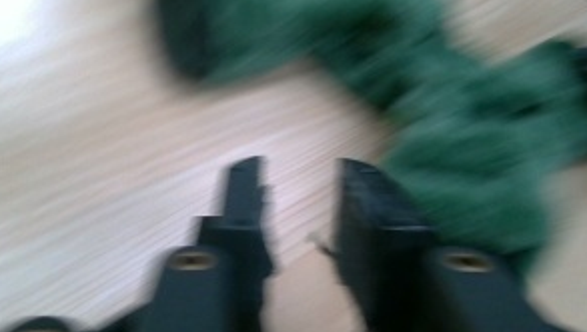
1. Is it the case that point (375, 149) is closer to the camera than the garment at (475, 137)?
no
